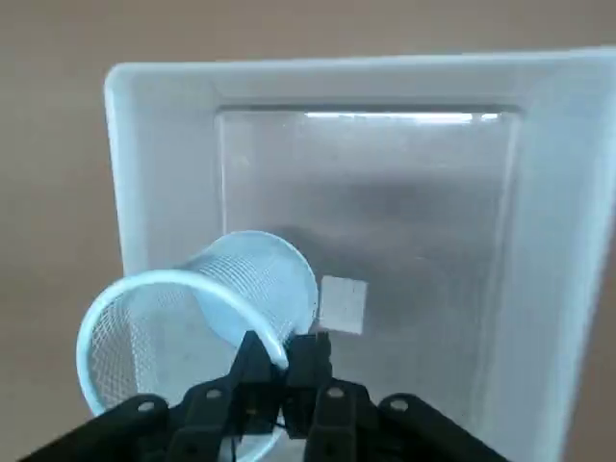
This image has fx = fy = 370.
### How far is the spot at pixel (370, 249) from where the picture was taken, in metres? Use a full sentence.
In this image, the depth of the spot at pixel (370, 249) is roughly 0.282 metres.

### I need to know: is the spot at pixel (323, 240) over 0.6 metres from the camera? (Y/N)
N

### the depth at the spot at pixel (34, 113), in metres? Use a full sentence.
The distance between the lens and the spot at pixel (34, 113) is 0.324 metres.

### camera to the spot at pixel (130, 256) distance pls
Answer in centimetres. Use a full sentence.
The spot at pixel (130, 256) sits 21.2 centimetres from the camera.

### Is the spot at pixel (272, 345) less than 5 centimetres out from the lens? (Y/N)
N

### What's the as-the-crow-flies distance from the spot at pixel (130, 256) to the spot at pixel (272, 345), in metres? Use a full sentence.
In the real scene, the spot at pixel (130, 256) and the spot at pixel (272, 345) are separated by 0.127 metres, point to point.

